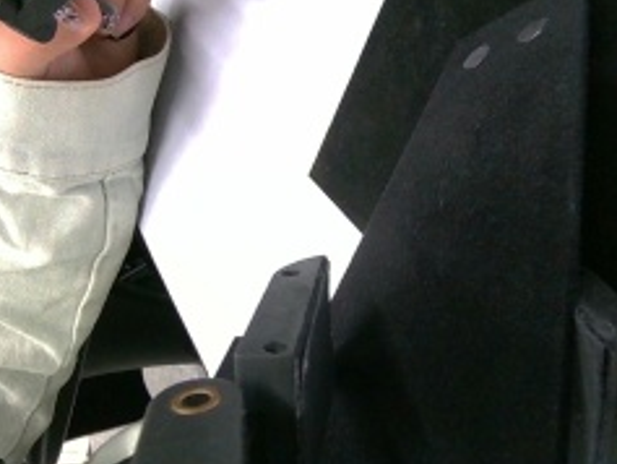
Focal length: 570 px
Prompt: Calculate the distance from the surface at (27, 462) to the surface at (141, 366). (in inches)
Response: approx. 4.5in

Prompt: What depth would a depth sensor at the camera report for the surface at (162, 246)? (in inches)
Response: approx. 12.5in

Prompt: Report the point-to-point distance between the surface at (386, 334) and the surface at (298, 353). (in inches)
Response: approx. 0.9in

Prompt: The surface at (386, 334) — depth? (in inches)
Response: approx. 3.7in

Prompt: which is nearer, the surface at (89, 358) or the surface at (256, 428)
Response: the surface at (256, 428)

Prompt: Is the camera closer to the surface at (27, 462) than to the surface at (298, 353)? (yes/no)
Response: no

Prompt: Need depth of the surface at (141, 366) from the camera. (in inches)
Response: approx. 21.0in

